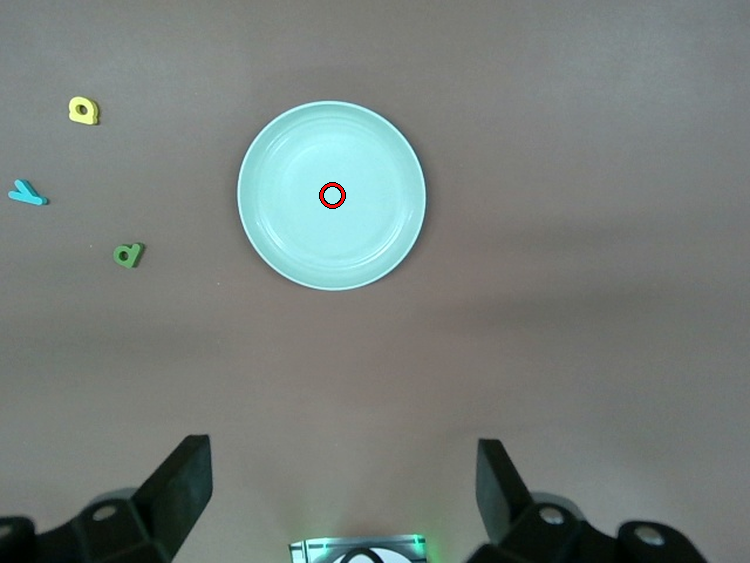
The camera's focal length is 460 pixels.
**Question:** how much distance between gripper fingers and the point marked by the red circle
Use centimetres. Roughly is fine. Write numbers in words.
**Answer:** Thirty-seven centimetres

